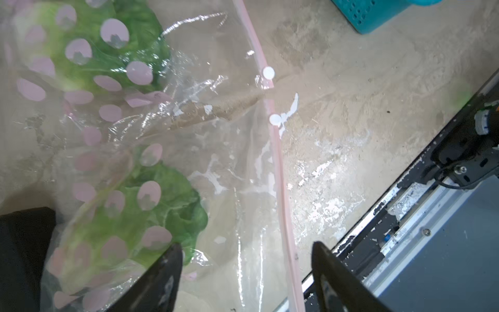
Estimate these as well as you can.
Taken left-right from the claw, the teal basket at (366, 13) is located 0.166 meters to the right.
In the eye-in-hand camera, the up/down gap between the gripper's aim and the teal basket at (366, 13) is 0.142 meters up.
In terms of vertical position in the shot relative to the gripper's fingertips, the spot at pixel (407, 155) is further up.
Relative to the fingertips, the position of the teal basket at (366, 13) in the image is higher.
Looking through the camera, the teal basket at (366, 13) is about 0.244 meters away.
